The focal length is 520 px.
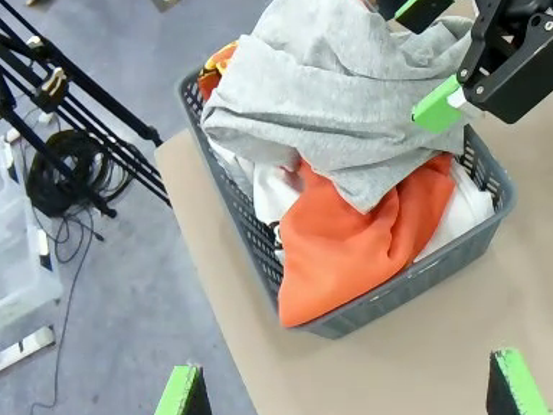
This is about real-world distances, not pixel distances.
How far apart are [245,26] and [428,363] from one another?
1.72 meters

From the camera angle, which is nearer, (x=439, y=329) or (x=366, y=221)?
(x=366, y=221)

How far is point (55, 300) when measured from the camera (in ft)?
5.64

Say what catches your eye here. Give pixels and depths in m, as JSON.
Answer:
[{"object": "slatted grey basket", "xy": [389, 291], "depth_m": 0.409}]

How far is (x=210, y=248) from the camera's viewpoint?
59.4cm

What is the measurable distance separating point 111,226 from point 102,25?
41.45 inches

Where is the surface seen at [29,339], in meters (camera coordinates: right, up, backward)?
(-0.877, -0.454, -1.652)

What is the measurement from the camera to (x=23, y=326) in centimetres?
172.2

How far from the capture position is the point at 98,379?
1.55 meters

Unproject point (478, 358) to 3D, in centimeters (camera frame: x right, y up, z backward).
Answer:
(19.3, -14.8, -46.3)

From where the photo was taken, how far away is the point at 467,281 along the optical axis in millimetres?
495

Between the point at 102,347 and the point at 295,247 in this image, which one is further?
the point at 102,347

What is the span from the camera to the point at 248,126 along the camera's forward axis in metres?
0.40

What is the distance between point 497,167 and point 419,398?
23.3 centimetres

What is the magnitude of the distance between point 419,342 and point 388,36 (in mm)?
300

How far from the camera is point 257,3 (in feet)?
6.49

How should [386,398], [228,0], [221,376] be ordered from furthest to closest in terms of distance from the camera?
[228,0]
[221,376]
[386,398]

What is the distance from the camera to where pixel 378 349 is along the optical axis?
0.50 metres
